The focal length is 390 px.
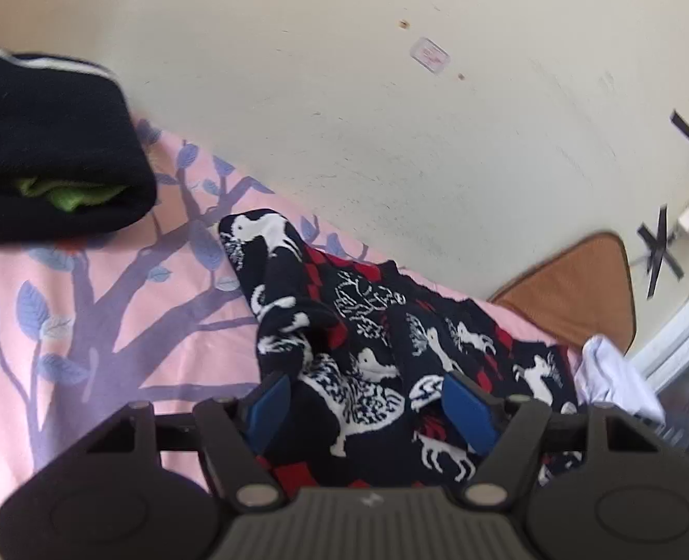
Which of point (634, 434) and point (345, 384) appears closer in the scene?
point (634, 434)

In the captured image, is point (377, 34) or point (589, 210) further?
point (589, 210)

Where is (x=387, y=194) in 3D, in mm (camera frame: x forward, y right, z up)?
(421, 47, 96)

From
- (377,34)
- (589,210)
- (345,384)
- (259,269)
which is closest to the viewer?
(345,384)

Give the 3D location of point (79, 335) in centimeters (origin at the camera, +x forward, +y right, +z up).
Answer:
(15.8, -13.3, -2.6)

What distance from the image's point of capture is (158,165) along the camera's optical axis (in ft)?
1.060

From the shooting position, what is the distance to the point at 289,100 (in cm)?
34.9

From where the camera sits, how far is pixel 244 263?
26.3 centimetres

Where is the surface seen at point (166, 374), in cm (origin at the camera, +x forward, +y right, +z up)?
(17.6, -9.0, -4.7)

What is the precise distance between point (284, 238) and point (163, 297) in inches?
3.59

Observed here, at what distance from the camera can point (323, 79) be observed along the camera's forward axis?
0.340 m

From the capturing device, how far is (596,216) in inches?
18.13

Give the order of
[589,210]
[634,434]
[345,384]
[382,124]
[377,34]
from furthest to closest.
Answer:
[589,210] > [382,124] > [377,34] > [345,384] > [634,434]

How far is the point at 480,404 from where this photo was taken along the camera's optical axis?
110mm

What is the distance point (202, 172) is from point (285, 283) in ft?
0.651

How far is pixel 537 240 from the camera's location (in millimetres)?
477

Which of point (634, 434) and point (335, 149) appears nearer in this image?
point (634, 434)

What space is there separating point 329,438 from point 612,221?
519mm

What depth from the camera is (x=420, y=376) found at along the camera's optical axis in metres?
0.253

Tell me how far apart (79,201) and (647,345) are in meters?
0.995

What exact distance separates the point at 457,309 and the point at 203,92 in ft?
1.164

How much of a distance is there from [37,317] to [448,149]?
1.301 feet

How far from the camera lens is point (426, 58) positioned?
333 mm
